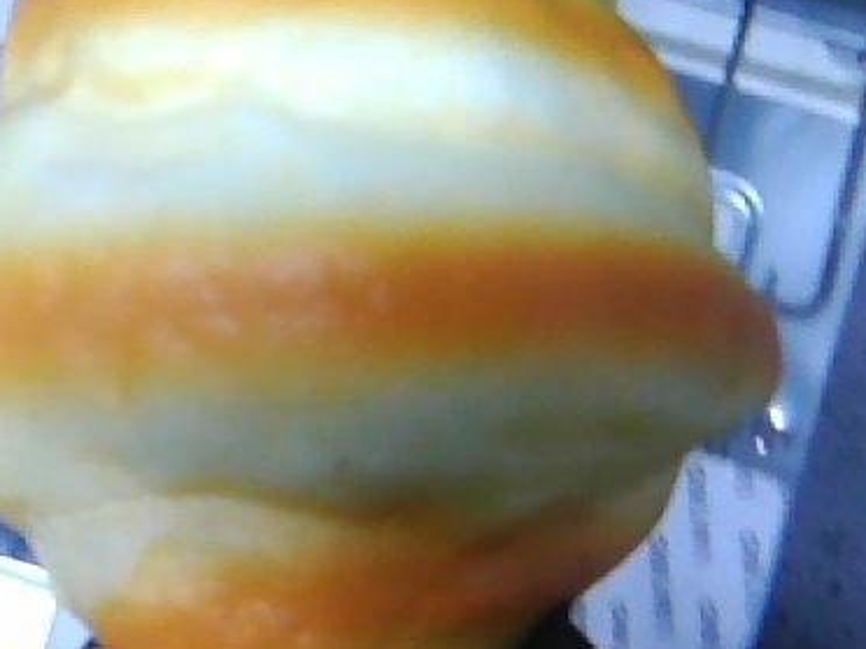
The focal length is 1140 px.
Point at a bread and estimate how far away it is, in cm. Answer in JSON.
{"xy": [341, 322], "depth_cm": 7.3}
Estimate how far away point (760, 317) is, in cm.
9.1
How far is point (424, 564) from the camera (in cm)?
8.0
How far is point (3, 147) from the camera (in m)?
0.086
